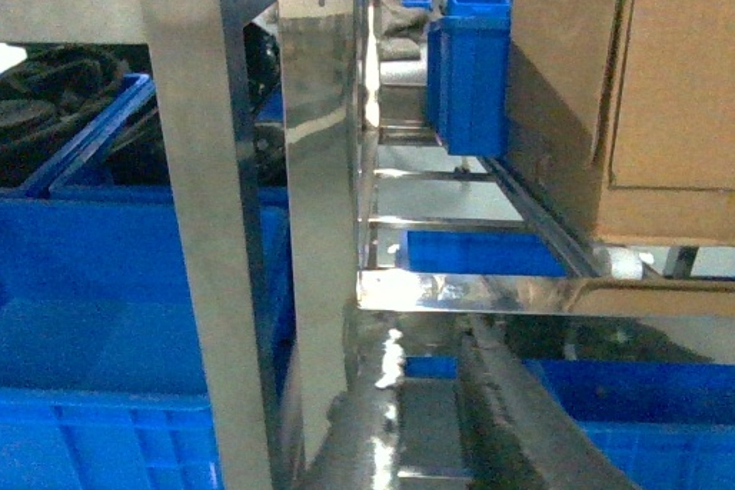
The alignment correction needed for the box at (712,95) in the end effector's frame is 205 millimetres right and 56 millimetres down.
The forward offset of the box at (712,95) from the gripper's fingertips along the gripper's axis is 279 millimetres.
